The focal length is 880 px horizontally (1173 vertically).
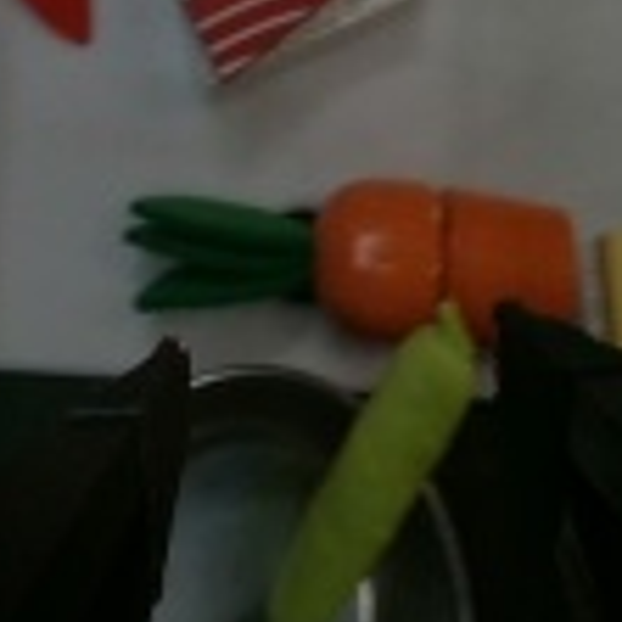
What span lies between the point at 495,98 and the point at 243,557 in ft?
0.468

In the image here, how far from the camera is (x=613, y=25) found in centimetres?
30.4

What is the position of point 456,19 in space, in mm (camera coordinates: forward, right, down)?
(296, 50, -75)

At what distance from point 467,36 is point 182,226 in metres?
0.110

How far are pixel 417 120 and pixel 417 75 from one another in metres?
0.012

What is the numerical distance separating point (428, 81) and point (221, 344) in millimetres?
96

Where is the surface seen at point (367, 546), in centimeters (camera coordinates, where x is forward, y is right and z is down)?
(23.8, 1.5, 4.7)

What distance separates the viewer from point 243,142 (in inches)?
11.26

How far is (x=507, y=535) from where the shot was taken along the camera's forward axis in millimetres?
304

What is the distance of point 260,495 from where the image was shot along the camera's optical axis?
0.289 meters

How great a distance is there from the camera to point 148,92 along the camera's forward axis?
0.282m

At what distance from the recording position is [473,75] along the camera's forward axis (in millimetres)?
296

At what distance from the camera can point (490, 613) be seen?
303 millimetres

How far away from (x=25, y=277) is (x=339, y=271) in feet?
0.326

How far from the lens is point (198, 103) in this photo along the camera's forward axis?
0.284 metres

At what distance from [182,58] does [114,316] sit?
6.6 centimetres

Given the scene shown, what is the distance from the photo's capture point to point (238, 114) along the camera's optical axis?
0.286 metres

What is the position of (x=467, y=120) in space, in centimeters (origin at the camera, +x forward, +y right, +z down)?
(29.6, 5.3, -4.9)
